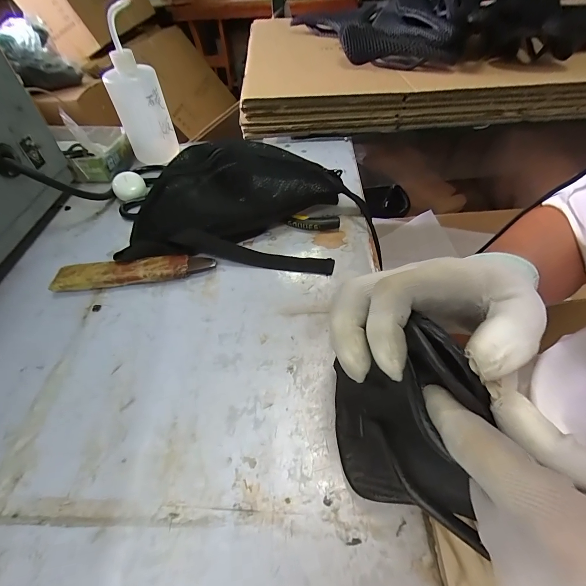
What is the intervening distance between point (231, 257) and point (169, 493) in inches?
9.93

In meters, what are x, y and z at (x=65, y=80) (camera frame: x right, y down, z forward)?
(-1.224, -1.142, 1.722)

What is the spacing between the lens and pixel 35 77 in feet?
5.398

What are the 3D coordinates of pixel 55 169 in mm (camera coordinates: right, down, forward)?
(-370, -192, 498)

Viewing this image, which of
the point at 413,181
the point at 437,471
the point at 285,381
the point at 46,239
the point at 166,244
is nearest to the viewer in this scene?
the point at 437,471

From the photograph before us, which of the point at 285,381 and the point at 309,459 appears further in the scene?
the point at 285,381

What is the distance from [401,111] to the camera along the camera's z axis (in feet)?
1.906

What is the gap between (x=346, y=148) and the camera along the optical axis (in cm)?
57.4

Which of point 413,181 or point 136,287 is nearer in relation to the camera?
point 136,287

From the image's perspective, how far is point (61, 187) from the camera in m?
0.437

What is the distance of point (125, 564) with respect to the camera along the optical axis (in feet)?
0.716

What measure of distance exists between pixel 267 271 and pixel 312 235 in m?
0.086

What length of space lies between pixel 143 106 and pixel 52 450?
0.483m

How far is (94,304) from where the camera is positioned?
36.8 cm

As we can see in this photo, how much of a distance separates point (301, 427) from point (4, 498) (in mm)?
234

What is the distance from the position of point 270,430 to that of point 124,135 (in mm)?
564

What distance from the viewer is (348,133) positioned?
1.986ft

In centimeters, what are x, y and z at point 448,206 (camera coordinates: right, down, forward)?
(55.5, -30.8, 114.3)

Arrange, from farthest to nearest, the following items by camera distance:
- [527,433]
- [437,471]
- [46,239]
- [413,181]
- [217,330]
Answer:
[413,181], [46,239], [217,330], [437,471], [527,433]

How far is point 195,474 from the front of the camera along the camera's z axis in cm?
25.1

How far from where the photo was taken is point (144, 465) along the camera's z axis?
0.257 meters

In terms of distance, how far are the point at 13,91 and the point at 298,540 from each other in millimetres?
612
